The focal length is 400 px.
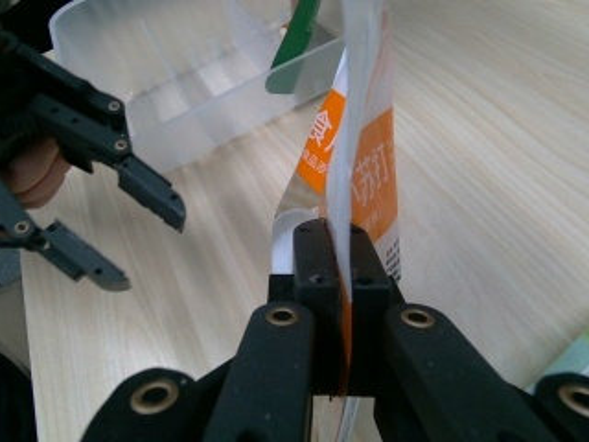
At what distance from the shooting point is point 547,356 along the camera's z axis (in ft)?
0.664

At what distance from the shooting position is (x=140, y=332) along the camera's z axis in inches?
9.91

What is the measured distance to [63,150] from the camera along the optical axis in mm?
221

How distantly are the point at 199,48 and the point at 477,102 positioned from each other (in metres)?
0.259

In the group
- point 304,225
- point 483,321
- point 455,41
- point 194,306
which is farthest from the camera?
point 455,41

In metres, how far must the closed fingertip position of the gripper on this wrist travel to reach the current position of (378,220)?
0.025

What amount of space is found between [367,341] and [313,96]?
290 millimetres

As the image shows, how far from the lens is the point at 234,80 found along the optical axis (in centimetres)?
37.8

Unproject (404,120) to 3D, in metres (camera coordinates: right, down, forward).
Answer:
(0.084, -0.077, 0.310)

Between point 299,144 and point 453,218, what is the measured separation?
0.129 m

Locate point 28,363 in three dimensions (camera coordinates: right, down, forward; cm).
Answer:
(-23.4, 12.5, 34.5)

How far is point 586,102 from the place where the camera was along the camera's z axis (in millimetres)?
288

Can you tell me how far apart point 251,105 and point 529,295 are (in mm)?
224

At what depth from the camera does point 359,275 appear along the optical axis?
0.260 feet

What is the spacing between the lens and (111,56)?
1.173ft

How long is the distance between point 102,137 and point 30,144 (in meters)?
0.047

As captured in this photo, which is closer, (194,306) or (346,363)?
(346,363)

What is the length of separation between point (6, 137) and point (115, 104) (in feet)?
0.169

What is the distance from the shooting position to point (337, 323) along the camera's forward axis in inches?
3.07

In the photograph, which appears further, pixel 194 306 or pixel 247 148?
pixel 247 148

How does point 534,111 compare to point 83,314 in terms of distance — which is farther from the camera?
point 534,111

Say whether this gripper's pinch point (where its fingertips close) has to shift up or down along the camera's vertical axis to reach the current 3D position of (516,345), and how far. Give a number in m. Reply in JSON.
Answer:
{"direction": "down", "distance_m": 0.058}

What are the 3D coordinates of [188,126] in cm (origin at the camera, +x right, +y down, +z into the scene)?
(-7.7, -6.9, 29.0)

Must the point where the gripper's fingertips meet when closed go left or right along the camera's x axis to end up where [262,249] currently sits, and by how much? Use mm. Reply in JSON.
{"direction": "left", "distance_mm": 28}

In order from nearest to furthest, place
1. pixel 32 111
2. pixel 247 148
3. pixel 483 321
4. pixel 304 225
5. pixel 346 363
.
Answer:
pixel 346 363 < pixel 304 225 < pixel 32 111 < pixel 483 321 < pixel 247 148

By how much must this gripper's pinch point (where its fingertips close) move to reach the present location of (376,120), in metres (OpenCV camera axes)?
(0.014, -0.032, -0.012)

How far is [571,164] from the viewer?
0.858 ft
